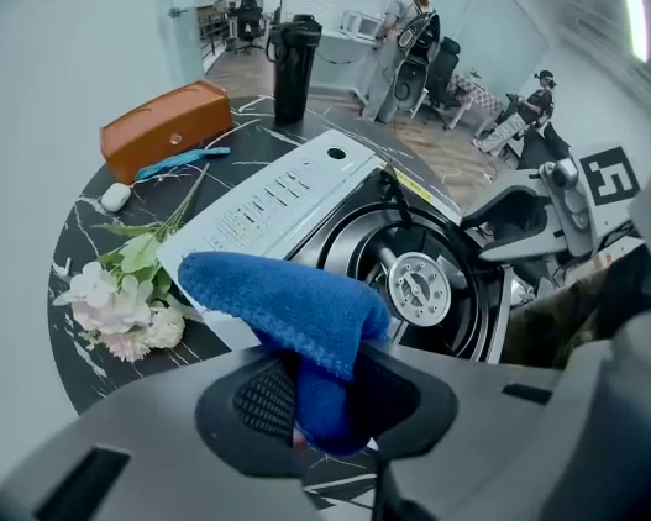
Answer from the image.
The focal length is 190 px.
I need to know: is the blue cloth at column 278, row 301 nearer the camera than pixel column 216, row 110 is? Yes
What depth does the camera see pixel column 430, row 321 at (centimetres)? 14.5 centimetres
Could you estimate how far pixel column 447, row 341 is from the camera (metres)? 0.145 metres
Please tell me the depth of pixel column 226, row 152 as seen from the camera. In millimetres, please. 270 millimetres
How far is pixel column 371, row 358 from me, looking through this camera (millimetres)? 77 millimetres
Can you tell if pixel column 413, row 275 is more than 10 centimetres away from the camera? Yes
